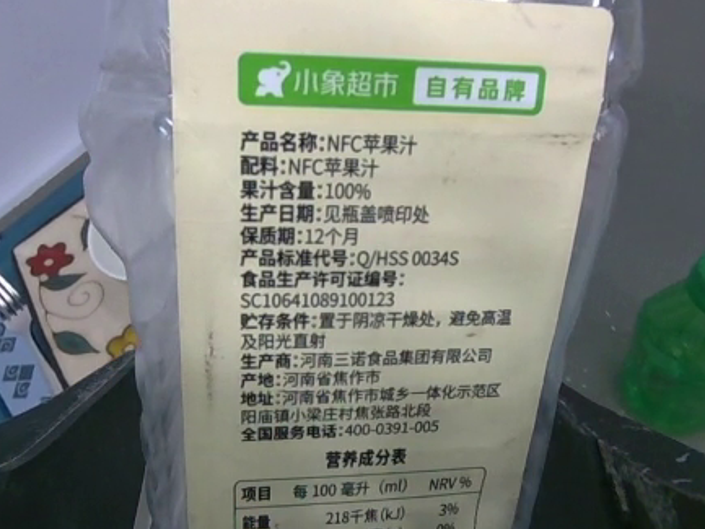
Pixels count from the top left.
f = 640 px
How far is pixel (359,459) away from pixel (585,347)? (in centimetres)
roughly 37.5 cm
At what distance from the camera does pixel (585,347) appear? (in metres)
roughly 0.431 m
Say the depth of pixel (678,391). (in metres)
roughly 0.331 m
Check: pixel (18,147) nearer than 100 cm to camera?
yes
